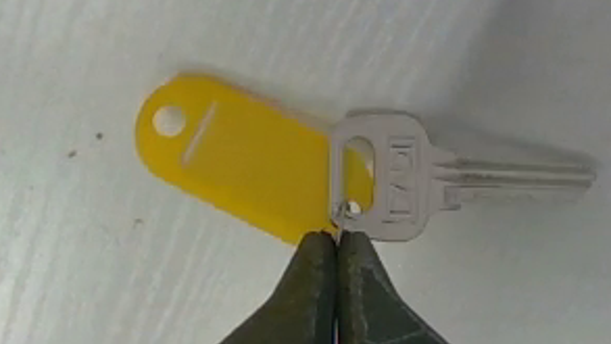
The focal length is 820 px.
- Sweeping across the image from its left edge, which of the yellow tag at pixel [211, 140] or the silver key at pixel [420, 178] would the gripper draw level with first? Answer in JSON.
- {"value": "the yellow tag"}
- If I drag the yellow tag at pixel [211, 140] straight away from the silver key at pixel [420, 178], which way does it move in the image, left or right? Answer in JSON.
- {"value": "left"}
